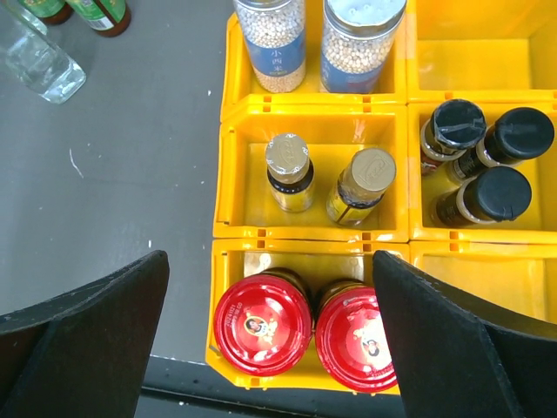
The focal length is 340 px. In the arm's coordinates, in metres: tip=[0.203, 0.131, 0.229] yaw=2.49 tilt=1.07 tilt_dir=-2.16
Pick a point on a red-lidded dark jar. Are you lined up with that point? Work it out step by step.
Red-lidded dark jar: pixel (264, 322)
Where the gripper would land if lowered vertically: (293, 269)
Offset right in the image ≈ -0.014 m
Offset up in the image ≈ -0.037 m
Image right, in the arm's axes = (cos(yaw), sin(yaw)) = (cos(2.49), sin(2.49)) = (-0.795, 0.606)
Image up, in the arm's axes = (-sin(yaw), cos(yaw)) = (-0.606, -0.795)
Move = offset right * image right + offset up * image up = -0.014 * (-0.795, 0.606) + (-0.037) * (-0.606, -0.795) = (0.034, 0.021) m
Goal = tip + move = (0.203, 0.131) + (0.034, 0.021) = (0.237, 0.152) m
Distance to move = sqrt(0.034^2 + 0.021^2) = 0.040 m
Lined up (within 0.02 m)? 0.040 >= 0.02, so no
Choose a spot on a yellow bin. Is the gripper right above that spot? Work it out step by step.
Yellow bin: pixel (322, 261)
Where the gripper would land if lowered vertically: (293, 269)
Offset right in the image ≈ 0.030 m
Offset up in the image ≈ 0.009 m
Image right, in the arm's axes = (cos(yaw), sin(yaw)) = (cos(2.49), sin(2.49)) = (-0.795, 0.606)
Image up, in the arm's axes = (-sin(yaw), cos(yaw)) = (-0.606, -0.795)
Move = offset right * image right + offset up * image up = 0.030 * (-0.795, 0.606) + 0.009 * (-0.606, -0.795) = (-0.029, 0.011) m
Goal = tip + move = (0.203, 0.131) + (-0.029, 0.011) = (0.174, 0.142) m
Distance to move = sqrt((-0.029)^2 + 0.011^2) = 0.031 m
Lined up (within 0.02 m)? 0.031 >= 0.02, so no
